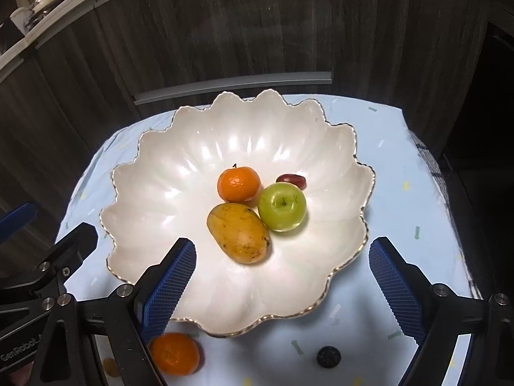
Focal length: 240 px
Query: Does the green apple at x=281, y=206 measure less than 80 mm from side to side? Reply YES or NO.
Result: YES
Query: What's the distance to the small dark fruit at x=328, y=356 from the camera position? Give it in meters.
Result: Approx. 0.159 m
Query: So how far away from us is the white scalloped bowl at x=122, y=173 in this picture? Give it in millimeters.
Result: Approx. 246 mm
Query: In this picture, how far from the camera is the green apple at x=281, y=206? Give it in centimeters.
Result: Approx. 22.2 cm
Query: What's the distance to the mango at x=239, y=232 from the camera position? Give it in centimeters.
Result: Approx. 21.2 cm
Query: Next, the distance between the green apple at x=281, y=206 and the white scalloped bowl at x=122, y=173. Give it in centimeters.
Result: Approx. 19.7 cm
